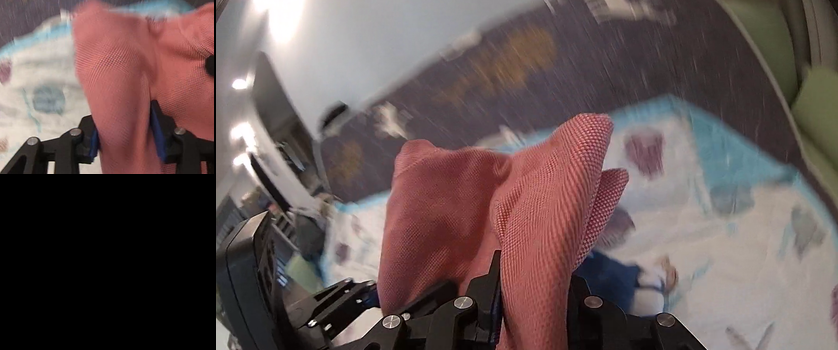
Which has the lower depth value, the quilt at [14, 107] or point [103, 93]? Point [103, 93]
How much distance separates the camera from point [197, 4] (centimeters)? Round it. Roughly 47 cm
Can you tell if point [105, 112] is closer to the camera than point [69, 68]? Yes
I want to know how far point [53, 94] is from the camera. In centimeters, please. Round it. Roughly 39 cm
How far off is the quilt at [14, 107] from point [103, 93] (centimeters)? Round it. Roughly 39 cm
